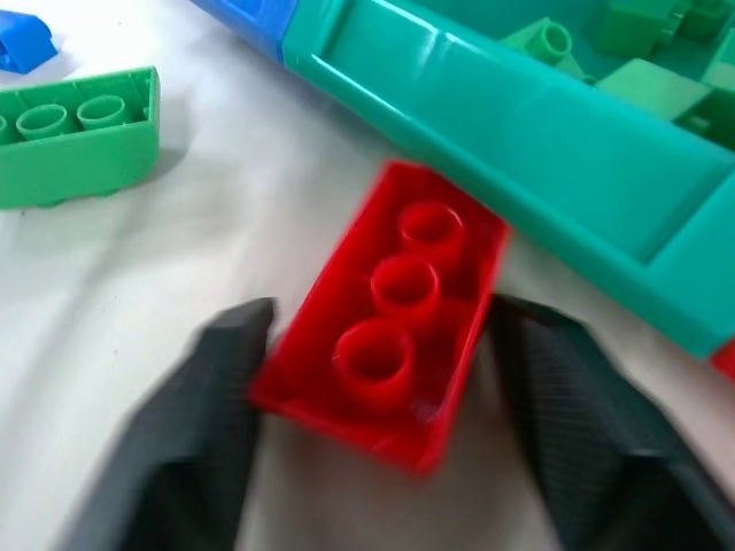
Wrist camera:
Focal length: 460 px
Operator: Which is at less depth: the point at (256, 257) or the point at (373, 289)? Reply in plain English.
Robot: The point at (373, 289) is nearer the lens.
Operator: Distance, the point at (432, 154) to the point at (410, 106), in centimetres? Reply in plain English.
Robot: roughly 1.0 centimetres
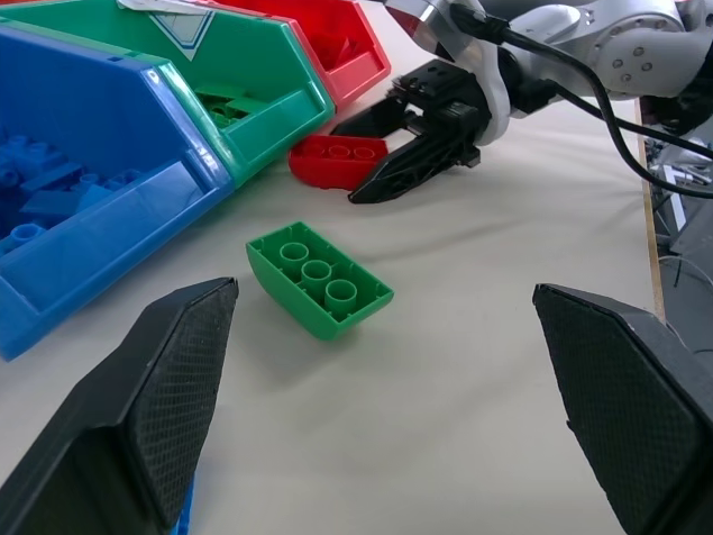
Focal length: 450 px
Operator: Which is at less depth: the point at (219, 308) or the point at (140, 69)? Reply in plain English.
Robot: The point at (219, 308) is nearer the lens.
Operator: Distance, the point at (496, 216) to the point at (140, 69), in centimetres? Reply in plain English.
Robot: roughly 20.9 centimetres
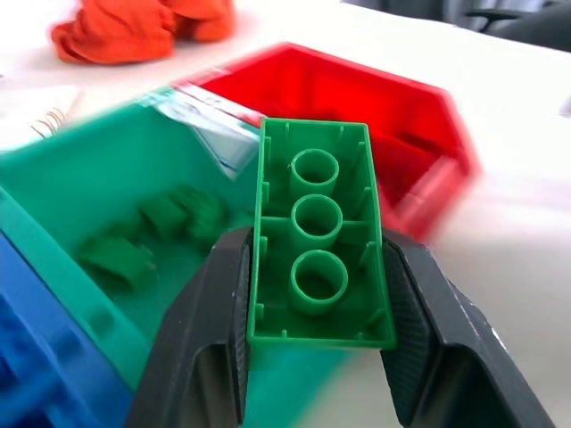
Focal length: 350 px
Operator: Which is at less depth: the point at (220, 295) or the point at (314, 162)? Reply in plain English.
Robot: The point at (220, 295) is nearer the lens.
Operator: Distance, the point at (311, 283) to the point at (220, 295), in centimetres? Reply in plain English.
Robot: roughly 3.1 centimetres
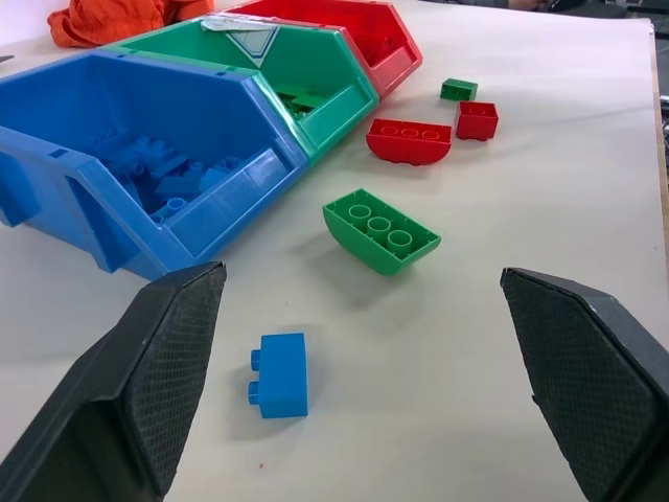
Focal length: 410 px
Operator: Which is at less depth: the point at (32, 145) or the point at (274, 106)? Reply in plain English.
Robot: The point at (32, 145) is nearer the lens.
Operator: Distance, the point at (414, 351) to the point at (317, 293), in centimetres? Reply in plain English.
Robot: roughly 6.1 centimetres
